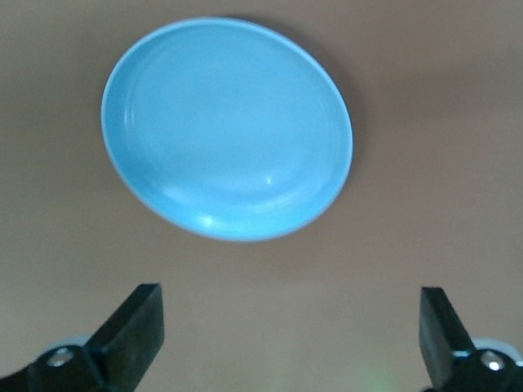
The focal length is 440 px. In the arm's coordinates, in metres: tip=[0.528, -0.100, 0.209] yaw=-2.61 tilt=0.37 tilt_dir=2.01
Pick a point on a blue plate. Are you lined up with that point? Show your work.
Blue plate: pixel (226, 127)
Where the gripper would land: (316, 93)
Offset right in the image: about -0.076 m
Offset up in the image: about -0.032 m
Image right, in the arm's axes = (cos(yaw), sin(yaw)) = (cos(-2.61), sin(-2.61)) = (-0.862, -0.507)
Image up, in the arm's axes = (-sin(yaw), cos(yaw)) = (0.507, -0.862)
Move = offset right * image right + offset up * image up = -0.076 * (-0.862, -0.507) + (-0.032) * (0.507, -0.862) = (0.049, 0.066) m
Target = tip + move = (0.528, -0.100) + (0.049, 0.066) = (0.577, -0.034) m
Length of the move = sqrt(0.049^2 + 0.066^2) = 0.082 m
Lined up (within 0.02 m)? 0.082 >= 0.02, so no
